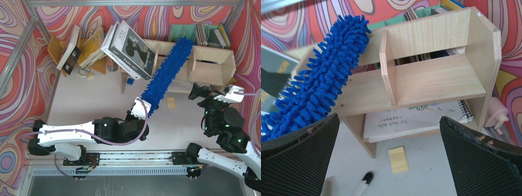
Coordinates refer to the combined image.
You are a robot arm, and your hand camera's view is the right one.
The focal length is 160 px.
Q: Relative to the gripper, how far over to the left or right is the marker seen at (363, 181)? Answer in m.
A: 0.082 metres left to line up with the marker seen at (363, 181).
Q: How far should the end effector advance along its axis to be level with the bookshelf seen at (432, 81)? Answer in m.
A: Approximately 0.186 metres.
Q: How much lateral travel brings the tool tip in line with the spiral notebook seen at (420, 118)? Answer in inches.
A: For the spiral notebook seen at (420, 118): 3.2 inches right.
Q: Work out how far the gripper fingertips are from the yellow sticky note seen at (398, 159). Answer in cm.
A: About 41.0 centimetres straight-line.
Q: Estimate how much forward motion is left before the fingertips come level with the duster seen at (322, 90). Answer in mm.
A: 87 millimetres or so.
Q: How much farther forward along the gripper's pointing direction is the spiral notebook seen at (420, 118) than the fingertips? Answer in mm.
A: 163 millimetres in the pointing direction.
